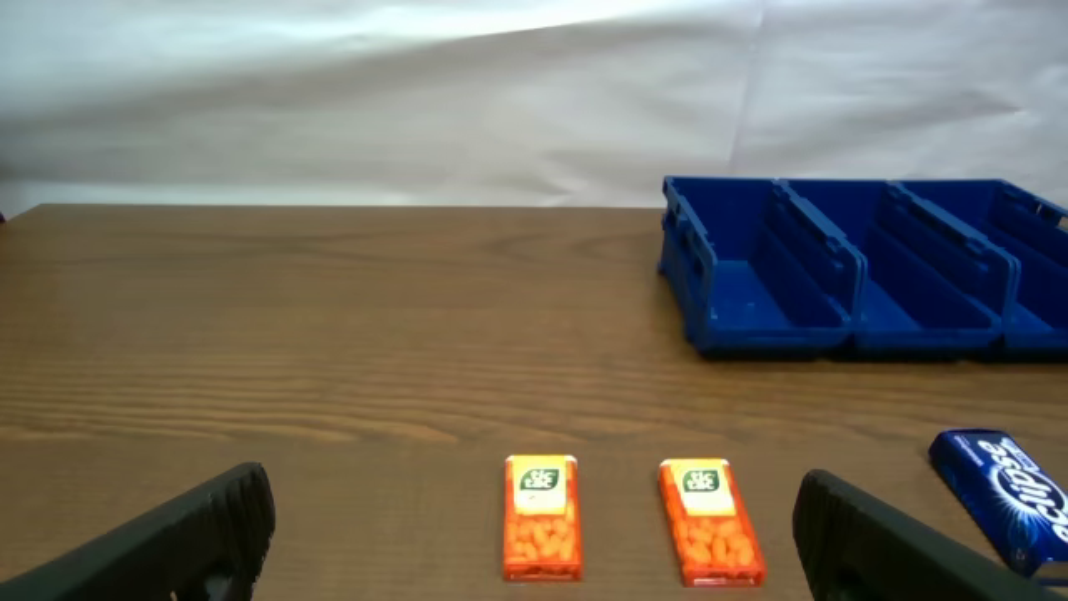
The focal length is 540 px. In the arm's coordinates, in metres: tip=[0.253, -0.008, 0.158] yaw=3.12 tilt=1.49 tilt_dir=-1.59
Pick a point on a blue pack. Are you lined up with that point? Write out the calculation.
Blue pack: pixel (1013, 499)
Going straight down, the gripper lands: below the image
Gap right in the image ≈ 0.235 m
Gap up in the image ≈ 0.125 m
Image right, in the arm's axes = (cos(yaw), sin(yaw)) = (cos(3.12), sin(3.12)) = (-1.000, 0.022)
Image up, in the arm's axes = (-sin(yaw), cos(yaw)) = (-0.022, -1.000)
Move = gap right * image right + gap up * image up = 0.235 * (-1.000, 0.022) + 0.125 * (-0.022, -1.000) = (-0.238, -0.120) m
Goal = tip + move = (0.253, -0.008) + (-0.238, -0.120) = (0.015, -0.128) m
Length of the move = sqrt((-0.238)^2 + (-0.120)^2) = 0.267 m
Lined up (within 0.02 m)? 0.267 >= 0.02, so no
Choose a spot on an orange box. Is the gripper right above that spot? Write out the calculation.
Orange box: pixel (543, 533)
Going straight down, the gripper lands: below the image
Gap right in the image ≈ 0.006 m
Gap up in the image ≈ 0.101 m
Image right, in the arm's axes = (cos(yaw), sin(yaw)) = (cos(3.12), sin(3.12)) = (-1.000, 0.022)
Image up, in the arm's axes = (-sin(yaw), cos(yaw)) = (-0.022, -1.000)
Move = gap right * image right + gap up * image up = 0.006 * (-1.000, 0.022) + 0.101 * (-0.022, -1.000) = (-0.008, -0.101) m
Goal = tip + move = (0.253, -0.008) + (-0.008, -0.101) = (0.245, -0.109) m
Length of the move = sqrt((-0.008)^2 + (-0.101)^2) = 0.101 m
Lined up (within 0.02 m)? 0.101 >= 0.02, so no
